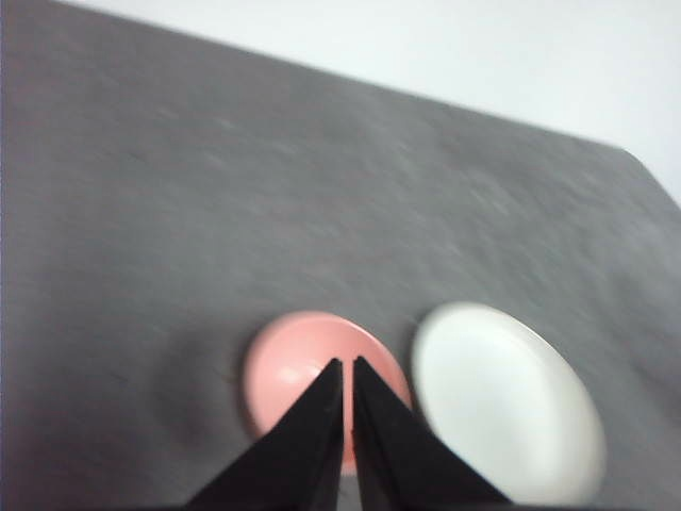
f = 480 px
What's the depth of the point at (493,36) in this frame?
79 cm
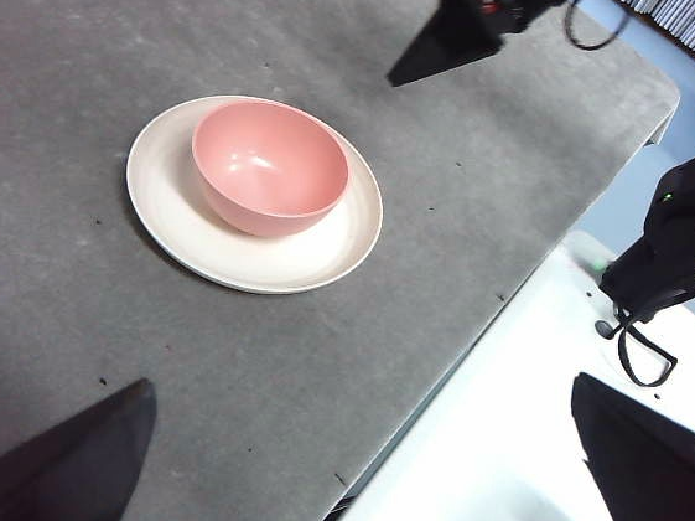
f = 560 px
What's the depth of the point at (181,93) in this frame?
52 cm
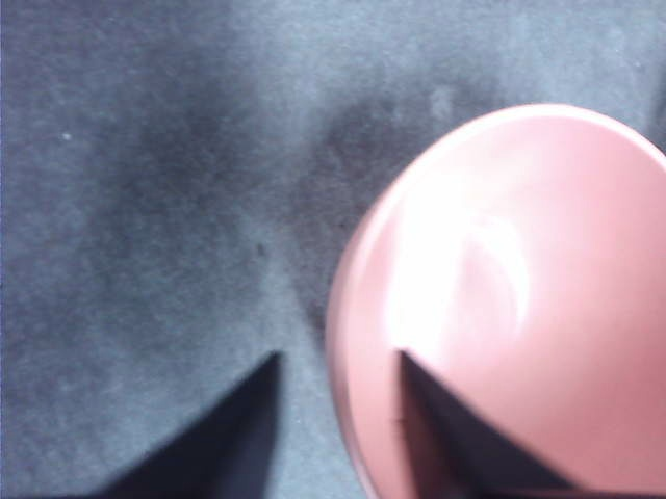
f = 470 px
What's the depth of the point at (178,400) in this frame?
15 cm
